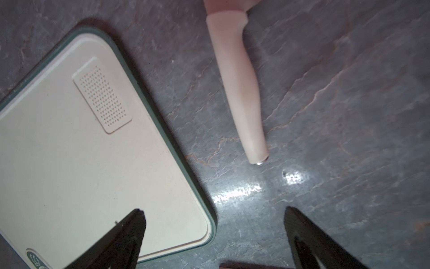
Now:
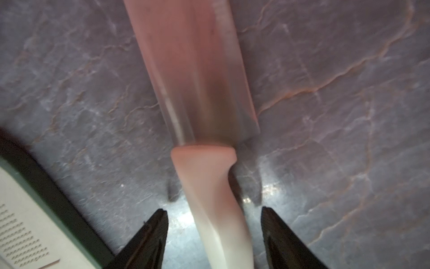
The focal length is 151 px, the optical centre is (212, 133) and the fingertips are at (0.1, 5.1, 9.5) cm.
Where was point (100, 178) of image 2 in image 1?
[160, 56]
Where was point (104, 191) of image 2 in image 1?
[161, 66]
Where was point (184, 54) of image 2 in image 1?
out of view
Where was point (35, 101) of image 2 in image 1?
[126, 2]
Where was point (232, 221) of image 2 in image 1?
[246, 67]
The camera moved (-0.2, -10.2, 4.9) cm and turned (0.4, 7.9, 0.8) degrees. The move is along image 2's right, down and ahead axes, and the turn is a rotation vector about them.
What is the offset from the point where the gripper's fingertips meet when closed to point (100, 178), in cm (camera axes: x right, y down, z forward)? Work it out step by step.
Same point in image 1: (160, 56)
Lens distortion: small, but non-square pixels can throw off triangulation
Depth ≈ 10.2 cm
Right of the camera ≈ -7.6 cm
Down from the camera ≈ 2.8 cm
Offset = (right, down, depth) − fingertips = (-7.6, 2.8, 10.2) − (0.1, 5.1, 9.5) = (-7.7, -2.3, 0.7) cm
Is that point where the fingertips would close? no
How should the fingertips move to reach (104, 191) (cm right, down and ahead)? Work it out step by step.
Same point in image 1: (161, 66)
Lens distortion: small, but non-square pixels can throw off triangulation
Depth ≈ 10.5 cm
Right of the camera ≈ -7.6 cm
Down from the camera ≈ 3.8 cm
Offset = (right, down, depth) − fingertips = (-7.6, 3.8, 10.5) − (0.1, 5.1, 9.5) = (-7.7, -1.3, 1.0) cm
Is that point where the fingertips would close? no
